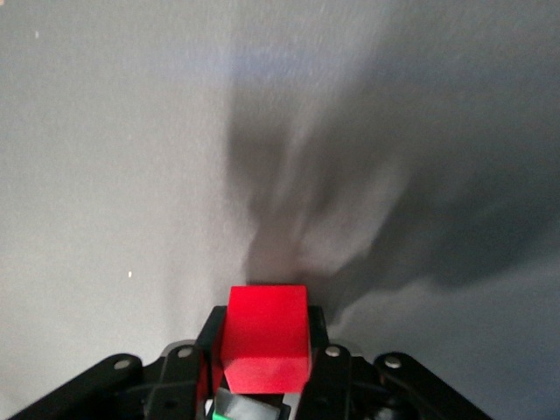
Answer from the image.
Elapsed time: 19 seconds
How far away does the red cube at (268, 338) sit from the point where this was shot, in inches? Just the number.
5
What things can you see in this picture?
Red block, black gripper, grey surface, shadows
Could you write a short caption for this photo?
A black gripper holds a red block above a grey surface streaked with shadow.
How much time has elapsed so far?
19 seconds
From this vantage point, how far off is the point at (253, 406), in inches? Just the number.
6
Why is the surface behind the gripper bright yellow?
The surface isn't yellow; it is plain grey.
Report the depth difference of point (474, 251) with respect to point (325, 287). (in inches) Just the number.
-1
